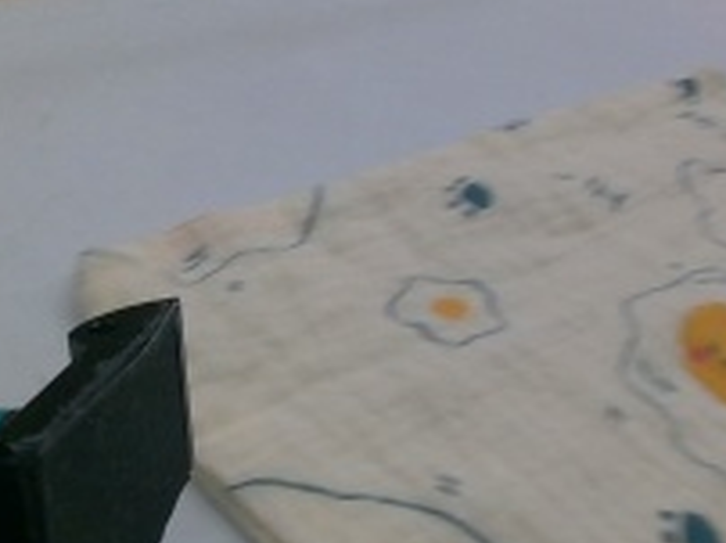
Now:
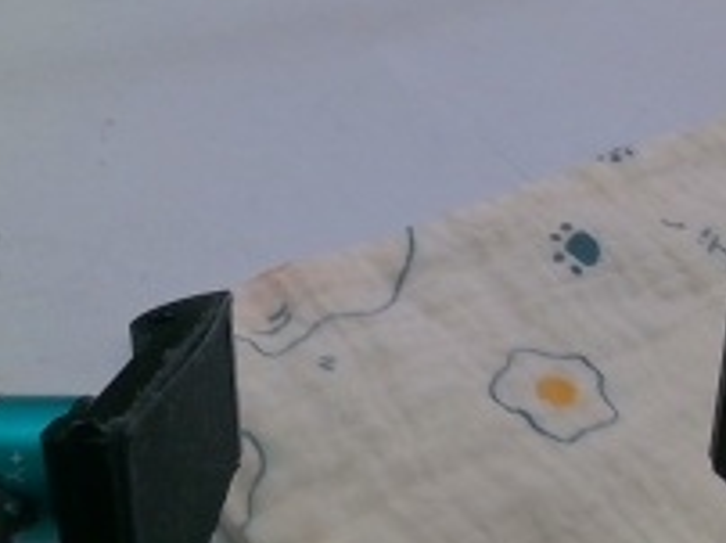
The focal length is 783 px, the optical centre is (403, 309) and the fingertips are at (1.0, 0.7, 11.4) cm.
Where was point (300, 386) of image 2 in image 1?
[210, 304]
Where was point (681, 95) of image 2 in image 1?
[575, 78]
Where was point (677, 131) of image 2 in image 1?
[570, 106]
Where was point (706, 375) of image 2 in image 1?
[590, 293]
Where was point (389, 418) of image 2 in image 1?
[293, 330]
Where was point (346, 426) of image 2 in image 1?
[253, 335]
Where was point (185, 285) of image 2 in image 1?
[113, 240]
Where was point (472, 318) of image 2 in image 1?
[373, 254]
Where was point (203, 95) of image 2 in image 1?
[130, 93]
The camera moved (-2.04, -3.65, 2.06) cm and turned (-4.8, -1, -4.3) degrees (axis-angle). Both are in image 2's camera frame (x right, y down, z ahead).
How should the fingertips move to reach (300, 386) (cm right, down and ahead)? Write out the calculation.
In image 1: (210, 304)
Lens distortion: small
Without the rotation = (210, 304) rotated by (4.8, 1, 4.3) degrees = (227, 224)
Shift in y = 224 - 386 = -162 px
Pixels from centre = 224 - 309 = -85 px
Depth = (focal length · move down - pixels from centre · move ahead) / shift = (783 · (-3.65) - (-85) · 2.06) / (-162) = (-2857.95 - (-175.1)) / (-162) = -2682.85 / (-162) = 16.6 cm
Right of the camera = (x - centre x) · depth / focal length = (300 - 403) · 16.6 / 783 = -2.2 cm
Down from the camera = (y - centre y) · depth / focal length = (386 - 309) · 16.6 / 783 = 1.6 cm
From the fingertips = (right, down, depth) - fingertips = (-2.2, 1.6, 16.6) - (1.0, 0.7, 11.4) = (-3.2, 0.9, 5.2) cm
If I closed now, would that point be between the fingertips? no
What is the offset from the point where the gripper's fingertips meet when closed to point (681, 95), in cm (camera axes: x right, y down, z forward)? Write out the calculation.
In image 1: (575, 78)
Lens distortion: small
Without the rotation = (575, 78) rotated by (4.8, 1, 4.3) degrees = (614, 18)
Shift in y = 18 - 95 = -77 px
Pixels from centre = 18 - 309 = -291 px
Depth = (focal length · move down - pixels from centre · move ahead) / shift = (783 · (-3.65) - (-291) · 2.06) / (-77) = (-2857.95 - (-599.46)) / (-77) = -2258.49 / (-77) = 29.3 cm
Right of the camera = (x - centre x) · depth / focal length = (681 - 403) · 29.3 / 783 = 10.4 cm
Down from the camera = (y - centre y) · depth / focal length = (95 - 309) · 29.3 / 783 = -8.0 cm
From the fingertips = (right, down, depth) - fingertips = (10.4, -8.0, 29.3) - (1.0, 0.7, 11.4) = (9.4, -8.7, 17.9) cm
If I closed now, would that point be between the fingertips? no
